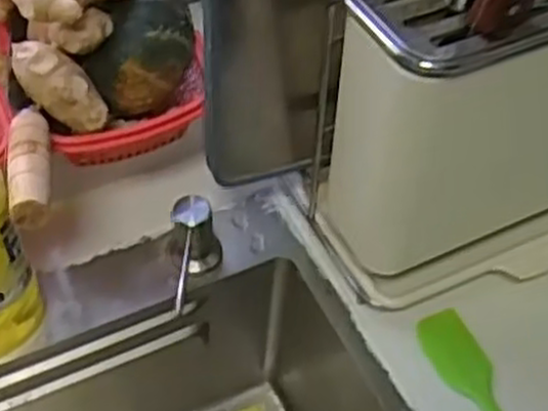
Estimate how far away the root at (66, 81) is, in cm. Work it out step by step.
Opposite edges: (12, 44), (104, 126)
Real span ≈ 9.1 cm
Span in the image = √((104 - 12)² + (126 - 44)²) = 123 px
Focal length ≈ 810 px
Distance = focal length · real span / span in the image = 810 · 9.1 / 123 = 59.9 cm
